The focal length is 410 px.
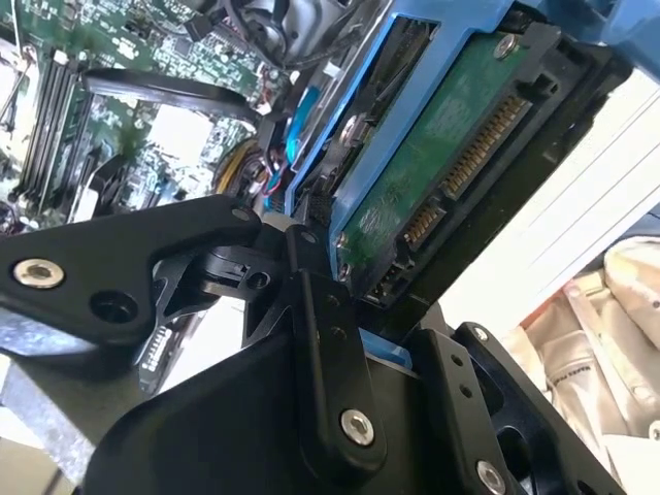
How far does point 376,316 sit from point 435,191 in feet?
0.120

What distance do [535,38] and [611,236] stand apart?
45.4 centimetres

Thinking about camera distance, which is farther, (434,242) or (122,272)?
(434,242)

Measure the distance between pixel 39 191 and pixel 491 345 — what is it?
1.366 feet

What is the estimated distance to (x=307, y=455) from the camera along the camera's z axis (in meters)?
0.062

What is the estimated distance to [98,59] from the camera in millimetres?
330

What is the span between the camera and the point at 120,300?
0.225 ft

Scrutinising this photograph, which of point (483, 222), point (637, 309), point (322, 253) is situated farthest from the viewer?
point (637, 309)

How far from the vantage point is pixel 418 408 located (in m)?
0.087

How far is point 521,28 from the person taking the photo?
0.087 metres

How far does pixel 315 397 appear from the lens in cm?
6.6

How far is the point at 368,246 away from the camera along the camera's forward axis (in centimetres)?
11.3

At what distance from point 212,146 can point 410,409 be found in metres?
0.331

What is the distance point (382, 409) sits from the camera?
81 millimetres

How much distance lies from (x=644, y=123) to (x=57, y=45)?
0.516m

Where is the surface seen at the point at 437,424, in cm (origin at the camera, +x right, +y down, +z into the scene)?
(2.2, 3.5, 8.1)

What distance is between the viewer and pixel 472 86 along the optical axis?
3.65 inches

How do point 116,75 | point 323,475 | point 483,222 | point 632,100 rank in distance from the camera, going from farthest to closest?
point 632,100
point 116,75
point 483,222
point 323,475

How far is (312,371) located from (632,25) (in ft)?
0.271

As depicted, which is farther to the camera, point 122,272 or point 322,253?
point 322,253

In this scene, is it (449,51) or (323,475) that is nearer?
(323,475)

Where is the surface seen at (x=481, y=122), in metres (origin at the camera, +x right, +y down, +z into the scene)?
(0.032, -0.026, 0.086)

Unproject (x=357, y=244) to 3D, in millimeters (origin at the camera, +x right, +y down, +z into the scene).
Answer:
(8, 0, 120)
